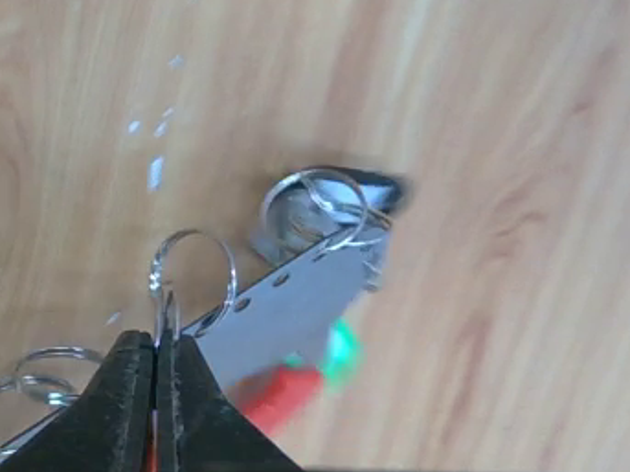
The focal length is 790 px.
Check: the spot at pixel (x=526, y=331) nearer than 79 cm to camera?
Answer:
yep
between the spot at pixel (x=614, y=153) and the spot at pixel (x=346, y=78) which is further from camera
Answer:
the spot at pixel (x=614, y=153)
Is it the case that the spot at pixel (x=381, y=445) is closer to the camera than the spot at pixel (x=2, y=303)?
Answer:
nope
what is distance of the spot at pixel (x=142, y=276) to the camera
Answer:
19.6 cm
